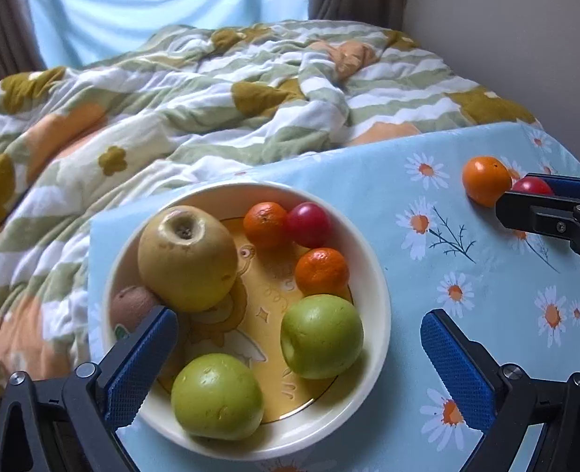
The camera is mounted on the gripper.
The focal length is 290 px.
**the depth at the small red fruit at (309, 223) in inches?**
Roughly 7.9 in.

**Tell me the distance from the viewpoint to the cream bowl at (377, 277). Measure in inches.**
Roughly 7.3 in.

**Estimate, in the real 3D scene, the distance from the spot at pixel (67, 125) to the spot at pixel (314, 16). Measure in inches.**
Roughly 46.8 in.

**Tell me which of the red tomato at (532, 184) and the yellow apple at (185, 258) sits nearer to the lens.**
The red tomato.

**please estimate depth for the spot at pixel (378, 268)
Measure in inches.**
Roughly 7.5 in.

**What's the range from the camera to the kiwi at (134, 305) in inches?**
Roughly 6.1 in.

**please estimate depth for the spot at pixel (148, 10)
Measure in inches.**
Roughly 34.4 in.

